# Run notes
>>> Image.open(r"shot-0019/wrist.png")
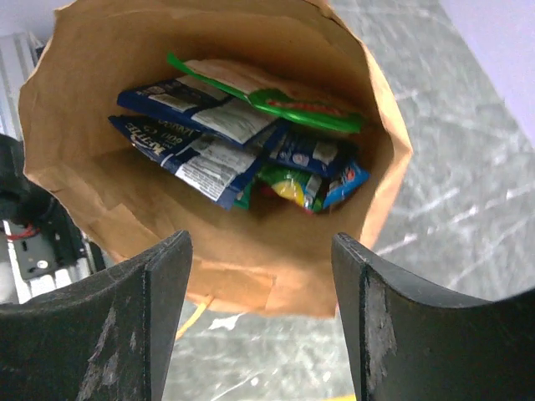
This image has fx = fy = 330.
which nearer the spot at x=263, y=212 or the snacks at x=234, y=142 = The snacks at x=234, y=142
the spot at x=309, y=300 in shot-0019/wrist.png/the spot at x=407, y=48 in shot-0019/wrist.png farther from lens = The spot at x=407, y=48 in shot-0019/wrist.png
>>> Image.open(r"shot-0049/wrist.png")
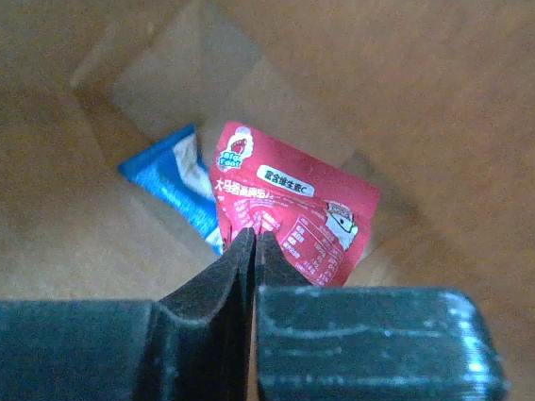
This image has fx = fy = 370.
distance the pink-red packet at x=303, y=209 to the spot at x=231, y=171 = 3.8 cm
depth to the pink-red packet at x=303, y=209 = 16.6 cm
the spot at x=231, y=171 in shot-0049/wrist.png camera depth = 17.2 cm
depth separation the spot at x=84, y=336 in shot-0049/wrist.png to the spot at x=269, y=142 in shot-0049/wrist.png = 14.4 cm
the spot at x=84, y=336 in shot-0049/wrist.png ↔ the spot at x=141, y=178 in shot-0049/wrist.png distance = 27.2 cm
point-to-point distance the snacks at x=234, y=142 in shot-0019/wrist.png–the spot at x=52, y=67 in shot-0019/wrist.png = 15.4 cm
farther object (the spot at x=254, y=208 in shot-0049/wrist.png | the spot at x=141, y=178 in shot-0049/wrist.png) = The spot at x=141, y=178 in shot-0049/wrist.png
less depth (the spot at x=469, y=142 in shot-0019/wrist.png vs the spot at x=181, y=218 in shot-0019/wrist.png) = The spot at x=181, y=218 in shot-0019/wrist.png
